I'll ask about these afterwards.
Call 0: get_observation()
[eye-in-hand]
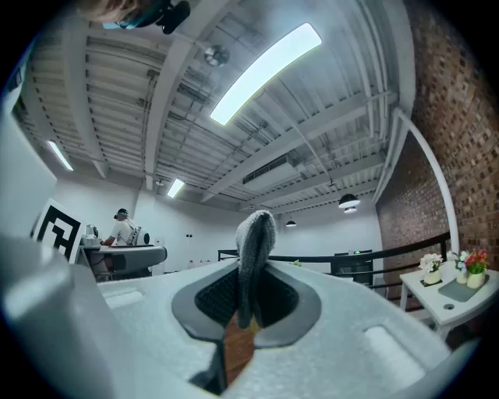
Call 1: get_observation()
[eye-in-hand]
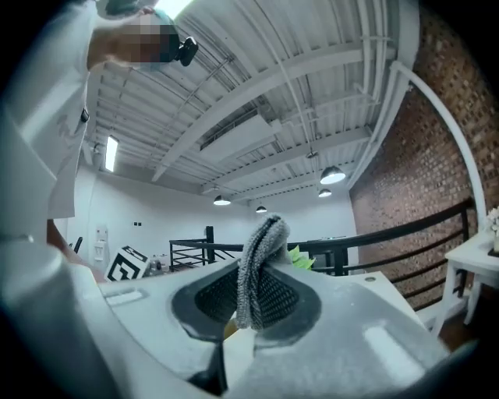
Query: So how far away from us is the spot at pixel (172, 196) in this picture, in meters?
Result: about 3.51 m
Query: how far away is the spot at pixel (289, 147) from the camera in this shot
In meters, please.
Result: about 2.72 m
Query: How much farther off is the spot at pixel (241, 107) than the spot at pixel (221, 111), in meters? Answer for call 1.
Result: about 0.24 m
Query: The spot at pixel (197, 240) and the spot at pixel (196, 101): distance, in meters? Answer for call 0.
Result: about 4.14 m
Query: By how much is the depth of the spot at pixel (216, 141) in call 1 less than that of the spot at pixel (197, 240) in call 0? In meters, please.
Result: 2.08 m
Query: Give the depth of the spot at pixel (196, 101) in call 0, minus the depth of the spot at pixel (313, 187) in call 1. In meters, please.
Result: -4.12 m
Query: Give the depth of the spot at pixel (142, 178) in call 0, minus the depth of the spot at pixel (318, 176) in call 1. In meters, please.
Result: -1.13 m
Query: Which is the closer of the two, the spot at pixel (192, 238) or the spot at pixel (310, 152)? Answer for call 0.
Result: the spot at pixel (310, 152)
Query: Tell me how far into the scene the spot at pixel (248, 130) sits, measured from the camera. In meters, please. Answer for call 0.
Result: about 1.86 m
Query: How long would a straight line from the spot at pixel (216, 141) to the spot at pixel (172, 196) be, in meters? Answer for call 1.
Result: about 2.73 m
